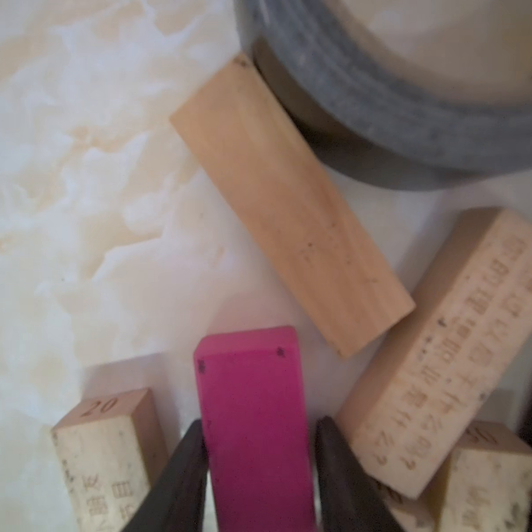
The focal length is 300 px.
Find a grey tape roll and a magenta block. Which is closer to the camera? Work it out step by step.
Grey tape roll: at (442, 131), depth ≈ 5.8 cm
Magenta block: at (247, 364), depth ≈ 8.0 cm
Comparison: 5.8 < 8.0
Answer: grey tape roll
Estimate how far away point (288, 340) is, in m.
0.08
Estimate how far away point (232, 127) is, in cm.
7.6
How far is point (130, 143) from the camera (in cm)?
8.9
